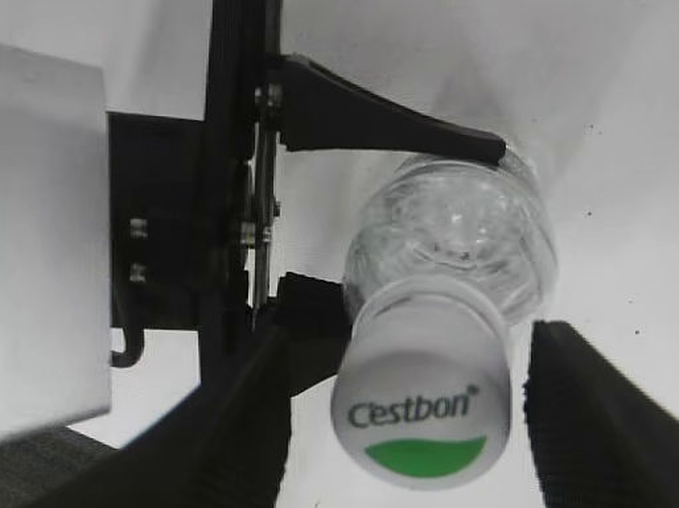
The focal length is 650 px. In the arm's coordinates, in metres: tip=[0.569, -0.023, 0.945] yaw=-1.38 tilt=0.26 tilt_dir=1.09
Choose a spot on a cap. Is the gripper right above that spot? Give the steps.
Cap: at (420, 395)
Spot straight below the gripper: (410, 372)
Error right in the picture ~ 0.004 m
Error up in the picture ~ 0.002 m
Picture right, in the arm's axes = (cos(yaw), sin(yaw)) = (cos(-1.38), sin(-1.38)) = (0.190, -0.982)
Picture up, in the arm's axes = (-sin(yaw), cos(yaw)) = (0.982, 0.190)
Move = error right * picture right + error up * picture up = 0.004 * (0.190, -0.982) + 0.002 * (0.982, 0.190) = (0.003, -0.004) m
Goal = tip + move = (0.569, -0.023) + (0.003, -0.004) = (0.572, -0.027) m
Length of the move = sqrt(0.003**2 + (-0.004)**2) = 0.005 m
Lined up (within 0.02 m)? 0.005 < 0.02, so yes
